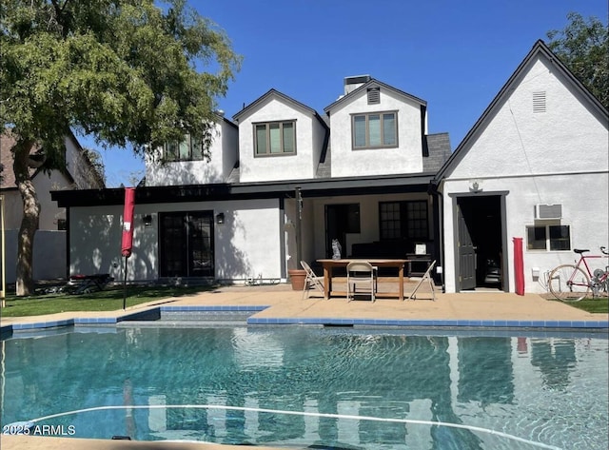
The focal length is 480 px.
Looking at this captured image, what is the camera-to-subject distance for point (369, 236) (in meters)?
17.7

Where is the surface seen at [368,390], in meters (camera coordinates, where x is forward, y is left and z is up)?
(5.13, -0.69, -1.77)

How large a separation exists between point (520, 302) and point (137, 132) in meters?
9.40

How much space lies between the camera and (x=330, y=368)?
590 cm

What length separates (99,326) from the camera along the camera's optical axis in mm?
8766

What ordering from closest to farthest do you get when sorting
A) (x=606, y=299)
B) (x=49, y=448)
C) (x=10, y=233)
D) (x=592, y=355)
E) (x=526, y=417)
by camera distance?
(x=49, y=448) < (x=526, y=417) < (x=592, y=355) < (x=606, y=299) < (x=10, y=233)

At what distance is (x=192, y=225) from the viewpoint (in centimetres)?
1570

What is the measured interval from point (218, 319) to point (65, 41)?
21.5ft

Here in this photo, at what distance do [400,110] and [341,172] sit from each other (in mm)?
2547

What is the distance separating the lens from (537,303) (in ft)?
28.4

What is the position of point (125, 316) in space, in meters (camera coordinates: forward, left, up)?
(9.09, 3.39, -1.73)

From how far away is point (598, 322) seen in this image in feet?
18.9

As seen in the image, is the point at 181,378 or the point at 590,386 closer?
the point at 590,386

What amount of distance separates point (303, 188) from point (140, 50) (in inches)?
228

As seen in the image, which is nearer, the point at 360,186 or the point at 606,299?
the point at 606,299

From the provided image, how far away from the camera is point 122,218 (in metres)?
15.9

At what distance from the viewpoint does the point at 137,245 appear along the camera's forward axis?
15891 mm

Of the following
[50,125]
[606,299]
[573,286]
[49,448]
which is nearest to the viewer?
[49,448]

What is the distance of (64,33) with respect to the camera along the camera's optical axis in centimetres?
1123

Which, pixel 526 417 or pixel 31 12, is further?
pixel 31 12

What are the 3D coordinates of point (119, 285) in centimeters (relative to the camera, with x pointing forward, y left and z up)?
(1569, 604, -199)

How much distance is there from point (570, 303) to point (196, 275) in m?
11.1

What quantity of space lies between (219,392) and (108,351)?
2.87 metres
